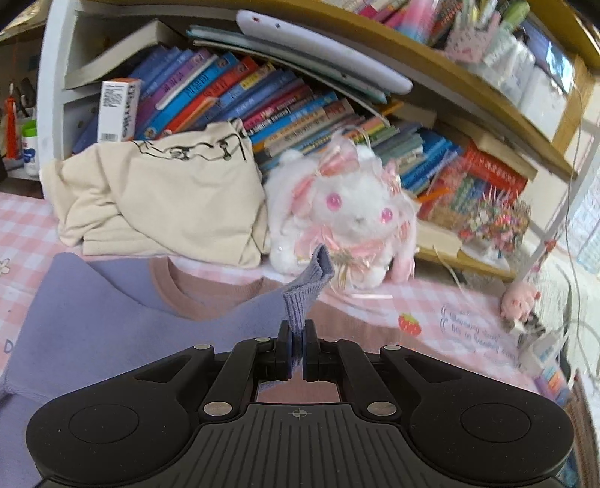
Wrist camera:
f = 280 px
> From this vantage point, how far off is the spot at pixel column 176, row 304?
Around 0.253 meters.
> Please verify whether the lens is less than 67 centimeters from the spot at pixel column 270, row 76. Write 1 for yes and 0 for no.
1
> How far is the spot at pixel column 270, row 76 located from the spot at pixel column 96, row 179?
Just about 0.269 meters.
